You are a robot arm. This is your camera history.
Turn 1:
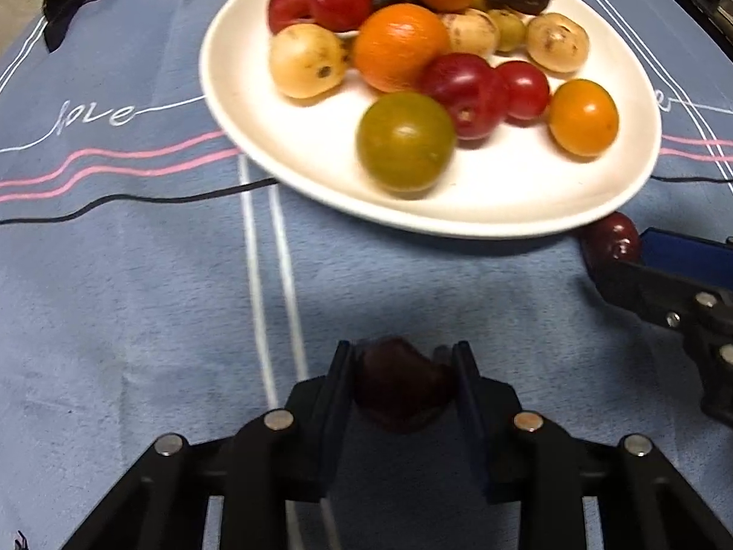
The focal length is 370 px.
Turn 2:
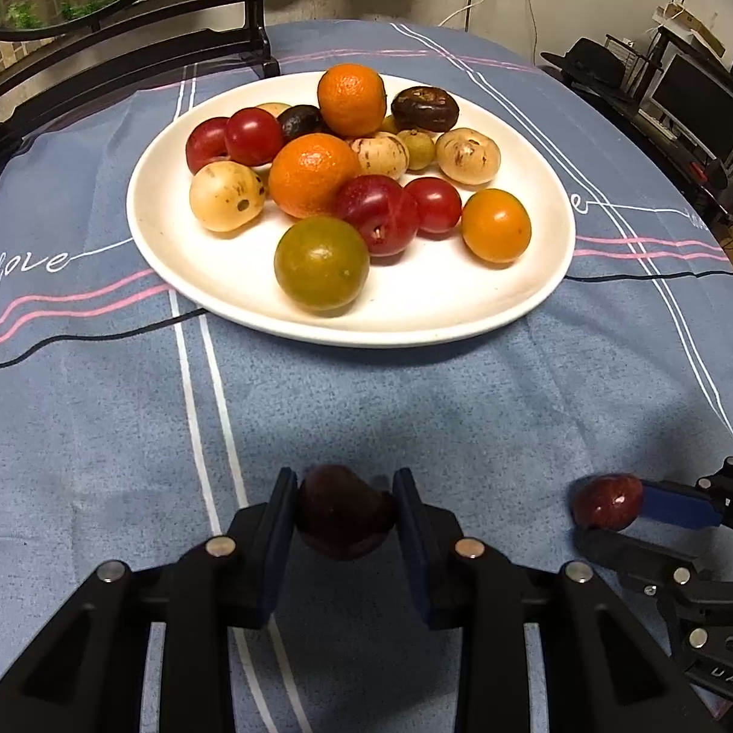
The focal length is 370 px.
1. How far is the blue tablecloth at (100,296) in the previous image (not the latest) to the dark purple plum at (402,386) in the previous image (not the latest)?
About 13.7 cm.
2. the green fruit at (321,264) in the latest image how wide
My estimate is 3.7 cm.
